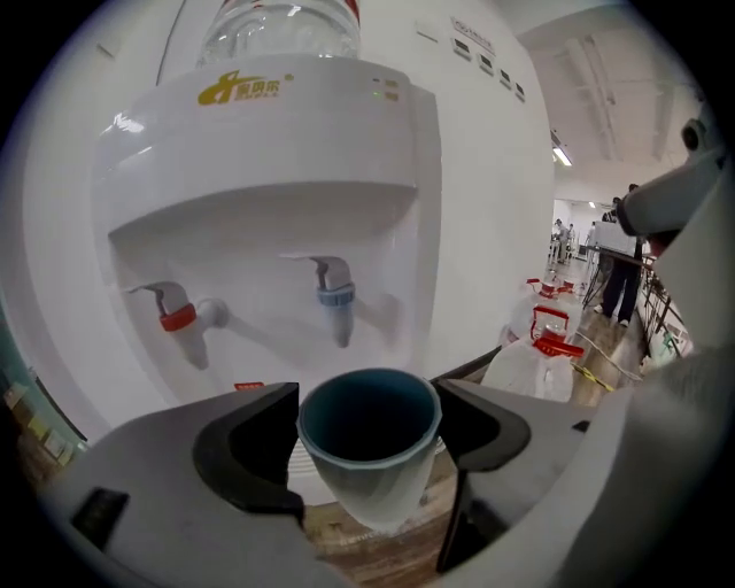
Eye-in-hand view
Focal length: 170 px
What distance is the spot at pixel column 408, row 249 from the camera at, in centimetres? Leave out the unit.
14.3
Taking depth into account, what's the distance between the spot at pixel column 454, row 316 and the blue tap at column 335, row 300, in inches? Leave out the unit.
24.1
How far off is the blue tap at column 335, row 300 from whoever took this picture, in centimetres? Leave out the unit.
10.3
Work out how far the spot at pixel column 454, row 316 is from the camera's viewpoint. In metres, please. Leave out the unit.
0.605
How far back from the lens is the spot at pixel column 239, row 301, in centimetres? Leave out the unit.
13.0
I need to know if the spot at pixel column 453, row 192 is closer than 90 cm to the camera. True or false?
true
